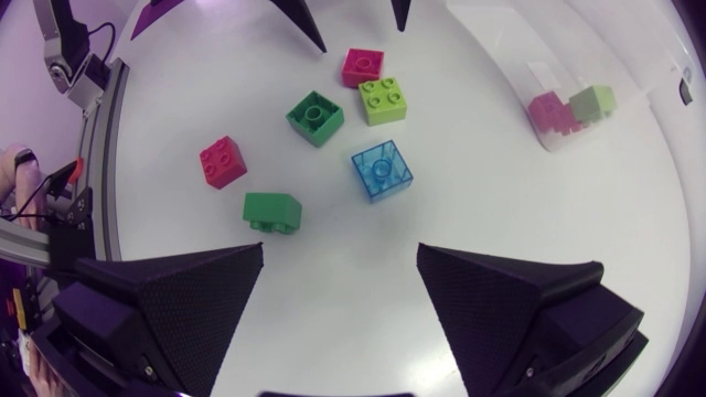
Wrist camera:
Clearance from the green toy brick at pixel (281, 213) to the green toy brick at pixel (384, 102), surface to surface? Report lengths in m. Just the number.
0.081
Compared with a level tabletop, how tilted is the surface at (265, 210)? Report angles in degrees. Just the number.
0
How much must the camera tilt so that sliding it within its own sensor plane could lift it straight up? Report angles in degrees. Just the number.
75
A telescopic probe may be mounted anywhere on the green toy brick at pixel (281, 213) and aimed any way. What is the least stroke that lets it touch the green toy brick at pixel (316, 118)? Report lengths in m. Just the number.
0.044
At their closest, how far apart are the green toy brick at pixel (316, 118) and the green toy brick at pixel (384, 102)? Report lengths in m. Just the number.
0.017
